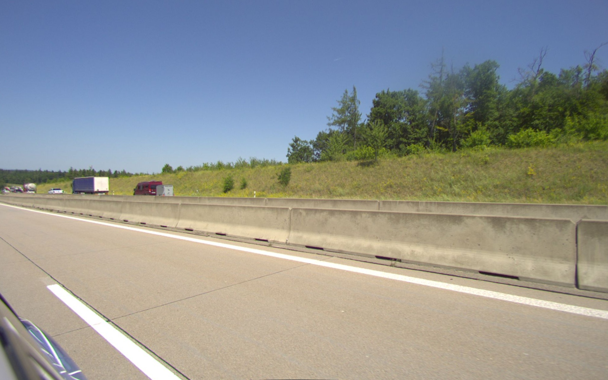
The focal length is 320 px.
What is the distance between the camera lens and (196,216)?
11.8m

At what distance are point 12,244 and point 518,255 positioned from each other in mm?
12627

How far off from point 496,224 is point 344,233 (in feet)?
10.3

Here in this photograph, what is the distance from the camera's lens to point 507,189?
87.6ft

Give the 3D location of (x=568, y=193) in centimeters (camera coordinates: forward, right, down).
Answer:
(2382, 2030, 32)

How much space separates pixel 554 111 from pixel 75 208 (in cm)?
6778

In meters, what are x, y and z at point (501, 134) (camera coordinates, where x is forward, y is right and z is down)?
(53.46, 34.26, -8.89)

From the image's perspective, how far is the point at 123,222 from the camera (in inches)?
626

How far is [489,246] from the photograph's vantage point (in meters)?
5.53

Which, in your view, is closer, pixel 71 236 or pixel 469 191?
pixel 71 236

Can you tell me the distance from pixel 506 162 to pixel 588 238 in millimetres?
29754

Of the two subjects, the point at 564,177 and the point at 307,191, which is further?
the point at 307,191

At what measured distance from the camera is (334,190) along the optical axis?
38.2m

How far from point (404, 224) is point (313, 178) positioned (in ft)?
123

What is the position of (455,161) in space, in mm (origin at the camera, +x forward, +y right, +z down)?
(33770, 16734, -2827)

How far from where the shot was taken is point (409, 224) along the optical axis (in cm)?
651

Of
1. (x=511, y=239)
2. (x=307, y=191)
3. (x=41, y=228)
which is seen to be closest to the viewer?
(x=511, y=239)

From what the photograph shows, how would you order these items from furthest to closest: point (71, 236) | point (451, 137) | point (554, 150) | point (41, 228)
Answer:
point (451, 137) > point (554, 150) > point (41, 228) > point (71, 236)

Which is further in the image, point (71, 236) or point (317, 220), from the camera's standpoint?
point (71, 236)

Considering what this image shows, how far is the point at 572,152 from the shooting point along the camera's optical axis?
1082 inches

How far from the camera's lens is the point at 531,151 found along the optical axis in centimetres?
3005

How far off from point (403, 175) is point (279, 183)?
749 inches

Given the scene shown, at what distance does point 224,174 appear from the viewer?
61359mm
